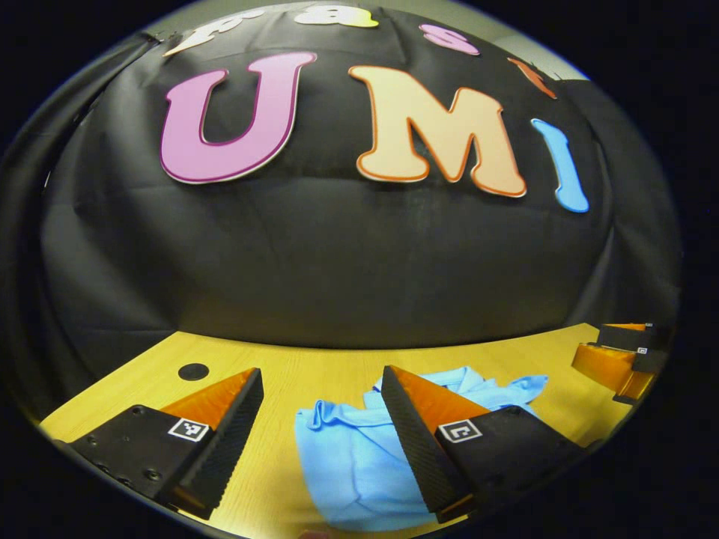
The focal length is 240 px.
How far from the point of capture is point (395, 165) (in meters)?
0.341

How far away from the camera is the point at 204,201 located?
31.7cm

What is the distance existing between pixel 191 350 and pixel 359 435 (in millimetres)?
322

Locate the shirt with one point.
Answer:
[349,457]

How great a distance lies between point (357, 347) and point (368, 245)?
199 millimetres

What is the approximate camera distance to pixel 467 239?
0.379m

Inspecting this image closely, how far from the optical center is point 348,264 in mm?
366

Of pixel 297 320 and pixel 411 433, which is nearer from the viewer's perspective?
pixel 411 433

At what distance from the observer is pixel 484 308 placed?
16.20 inches

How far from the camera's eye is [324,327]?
1.257 feet

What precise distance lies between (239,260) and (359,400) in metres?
0.292

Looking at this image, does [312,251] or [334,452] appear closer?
[334,452]

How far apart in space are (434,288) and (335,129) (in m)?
0.336

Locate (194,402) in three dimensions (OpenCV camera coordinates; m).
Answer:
(-0.077, 0.074, 0.078)

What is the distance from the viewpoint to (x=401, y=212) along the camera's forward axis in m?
0.359

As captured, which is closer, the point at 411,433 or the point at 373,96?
the point at 411,433

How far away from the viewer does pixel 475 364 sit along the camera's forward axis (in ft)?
1.108

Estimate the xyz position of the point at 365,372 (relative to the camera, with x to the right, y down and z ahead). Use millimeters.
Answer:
(12, 171, 324)
